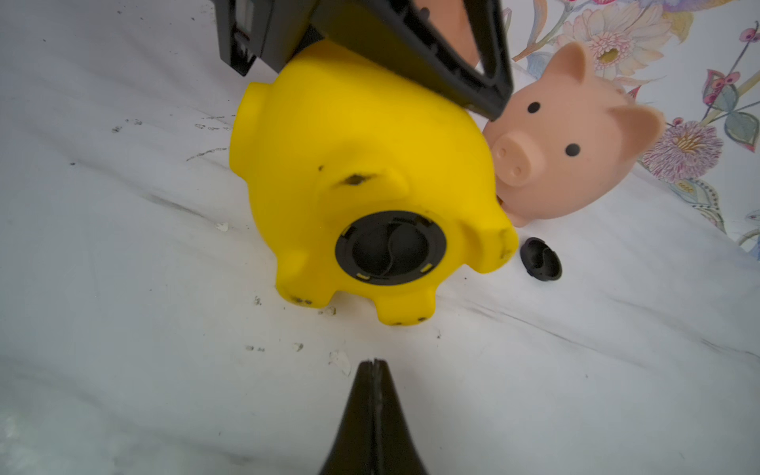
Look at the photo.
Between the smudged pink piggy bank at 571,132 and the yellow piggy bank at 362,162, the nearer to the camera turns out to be the yellow piggy bank.
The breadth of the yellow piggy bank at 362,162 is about 92 mm.
